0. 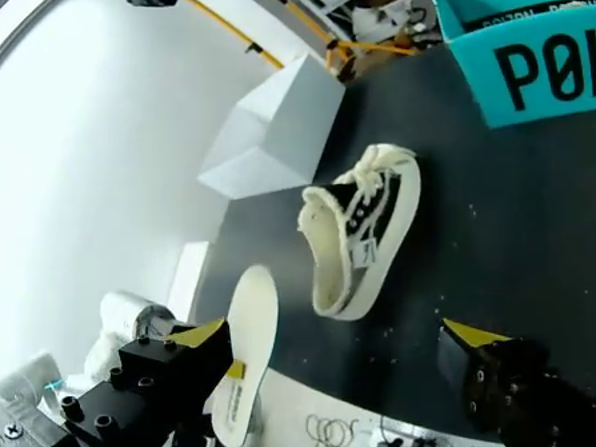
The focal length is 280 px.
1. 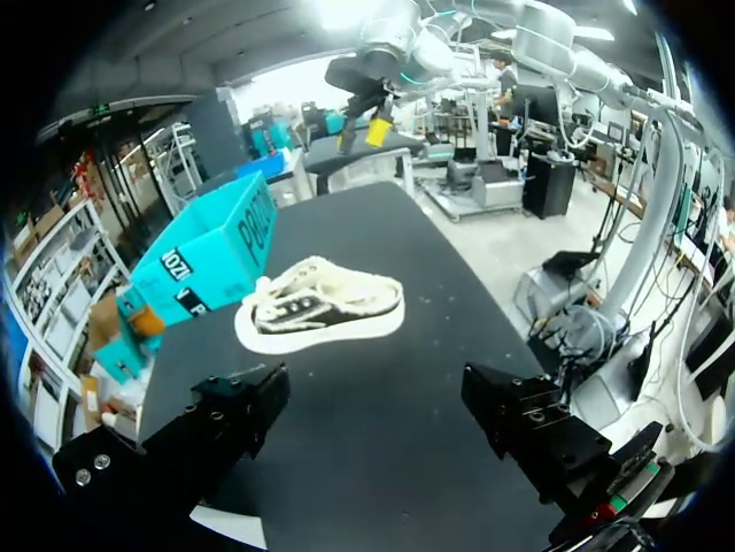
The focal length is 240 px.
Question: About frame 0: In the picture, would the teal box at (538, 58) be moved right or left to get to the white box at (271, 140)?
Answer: left

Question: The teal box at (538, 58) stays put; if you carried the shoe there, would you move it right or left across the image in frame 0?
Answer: right

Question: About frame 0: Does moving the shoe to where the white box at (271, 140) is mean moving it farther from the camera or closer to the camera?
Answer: farther

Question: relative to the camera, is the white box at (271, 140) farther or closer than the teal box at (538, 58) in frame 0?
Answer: farther

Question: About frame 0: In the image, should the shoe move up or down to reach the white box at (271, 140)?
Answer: up

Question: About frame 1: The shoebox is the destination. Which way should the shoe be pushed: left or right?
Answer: left

